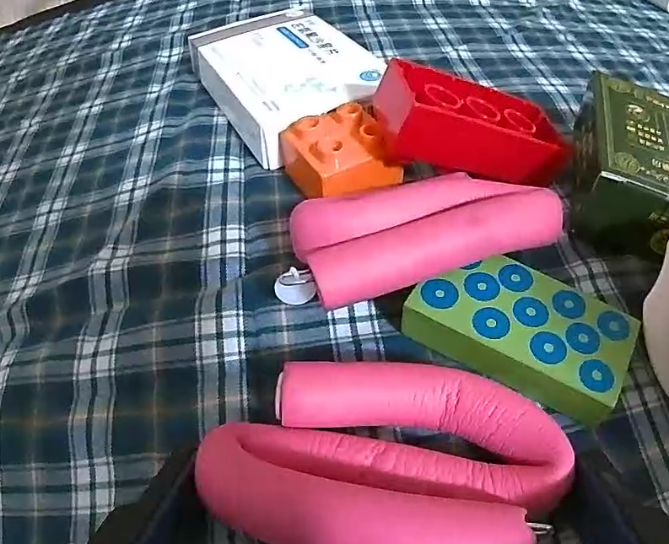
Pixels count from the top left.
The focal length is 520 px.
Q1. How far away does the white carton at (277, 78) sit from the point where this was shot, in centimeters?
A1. 19.8 cm

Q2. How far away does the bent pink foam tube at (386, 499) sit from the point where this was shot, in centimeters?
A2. 8.7 cm

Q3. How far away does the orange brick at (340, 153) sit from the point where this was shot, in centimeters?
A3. 16.2 cm

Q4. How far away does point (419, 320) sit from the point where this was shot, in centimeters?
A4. 13.2 cm

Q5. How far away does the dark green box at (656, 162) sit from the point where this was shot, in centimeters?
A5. 14.0 cm

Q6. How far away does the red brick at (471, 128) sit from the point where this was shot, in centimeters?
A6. 14.9 cm

